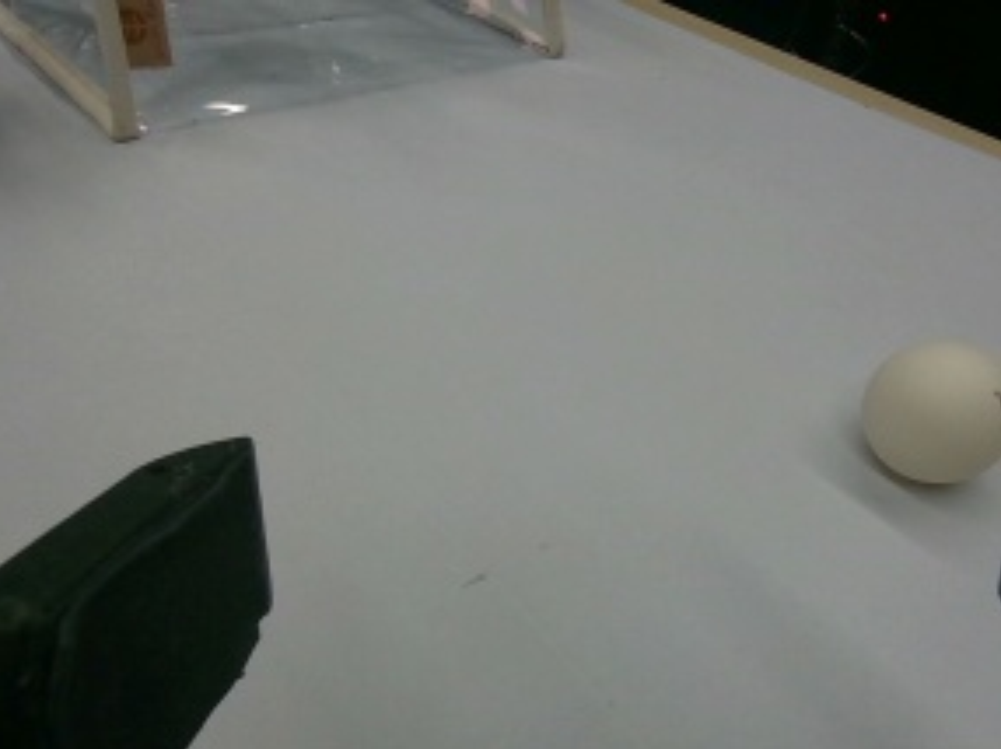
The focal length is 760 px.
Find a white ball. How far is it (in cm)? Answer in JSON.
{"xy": [939, 393], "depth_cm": 19.7}
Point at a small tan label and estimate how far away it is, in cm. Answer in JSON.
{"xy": [141, 43], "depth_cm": 30.0}
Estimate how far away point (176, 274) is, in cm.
25.1
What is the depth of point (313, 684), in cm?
15.4
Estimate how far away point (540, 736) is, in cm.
15.2
